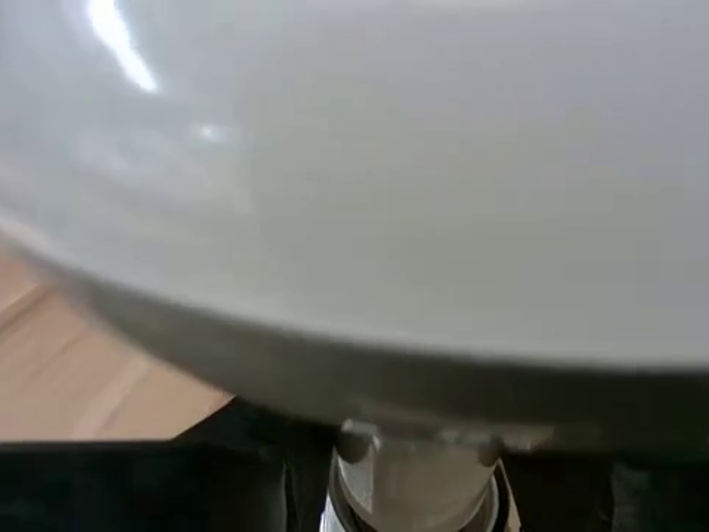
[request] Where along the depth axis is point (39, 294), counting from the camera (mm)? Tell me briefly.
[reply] The distance between the lens and point (39, 294) is 234 millimetres.
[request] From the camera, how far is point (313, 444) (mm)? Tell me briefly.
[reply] Point (313, 444) sits 73 millimetres from the camera.
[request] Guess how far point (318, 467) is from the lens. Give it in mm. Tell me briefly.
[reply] Point (318, 467) sits 77 millimetres from the camera.
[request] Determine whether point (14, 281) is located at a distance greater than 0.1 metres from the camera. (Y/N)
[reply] Y
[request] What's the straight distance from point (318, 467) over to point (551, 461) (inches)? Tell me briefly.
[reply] As the crow flies, point (318, 467) to point (551, 461) is 1.4 inches.
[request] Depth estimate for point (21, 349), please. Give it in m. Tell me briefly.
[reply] The depth of point (21, 349) is 0.206 metres.
